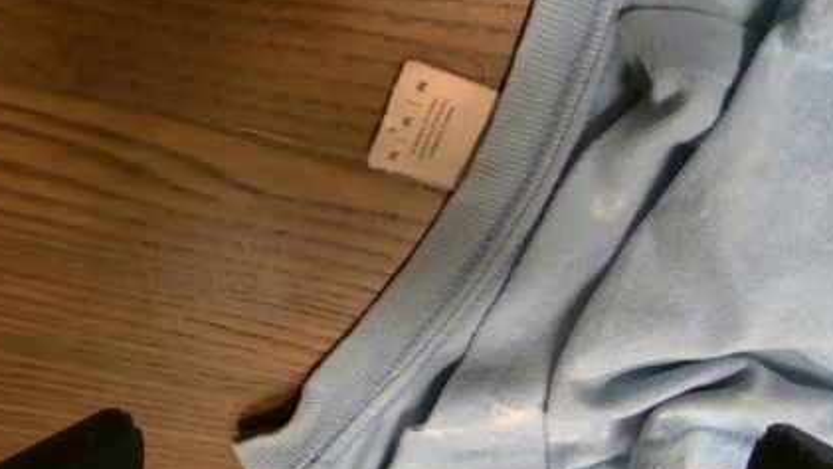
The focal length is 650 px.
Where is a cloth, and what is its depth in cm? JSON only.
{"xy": [752, 244], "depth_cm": 16.5}
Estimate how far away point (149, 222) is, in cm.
15.7
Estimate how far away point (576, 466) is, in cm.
19.9
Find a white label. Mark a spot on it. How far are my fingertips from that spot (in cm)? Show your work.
Where the fingertips would meet: pixel (442, 446), depth ≈ 9.5 cm
White label: pixel (440, 105), depth ≈ 14.7 cm
Forward = object depth - fingertip depth = 14.7 - 9.5 = 5.2 cm
Right of the fingertips ≈ -0.1 cm
Down from the fingertips ≈ -6.0 cm
Total distance = √(forward² + right² + down²) = √(5.2² + (-0.1)² + (-6.0)²) = 7.9 cm
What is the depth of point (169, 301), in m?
0.168
